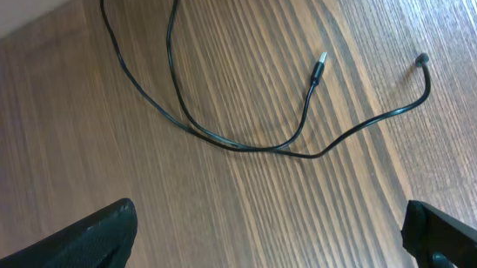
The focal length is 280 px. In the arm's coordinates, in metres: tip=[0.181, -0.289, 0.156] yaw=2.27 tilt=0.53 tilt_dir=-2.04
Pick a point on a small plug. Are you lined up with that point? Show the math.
Small plug: at (320, 64)
Where the gripper would land: (316, 159)
Offset right in the picture ≈ 0.005 m
Offset up in the picture ≈ 0.087 m
Picture right, in the arm's axes = (cos(yaw), sin(yaw)) = (cos(2.27), sin(2.27)) = (-0.644, 0.765)
Picture up, in the arm's axes = (-sin(yaw), cos(yaw)) = (-0.765, -0.644)
Move = offset right × picture right + offset up × picture up = 0.005 × (-0.644, 0.765) + 0.087 × (-0.765, -0.644) = (-0.070, -0.052) m
New position = tip + move = (0.181, -0.289) + (-0.070, -0.052) = (0.111, -0.341) m
Length of the move = √((-0.070)² + (-0.052)²) = 0.087 m
Lined up (within 0.02 m)? 0.087 ≥ 0.02, so no
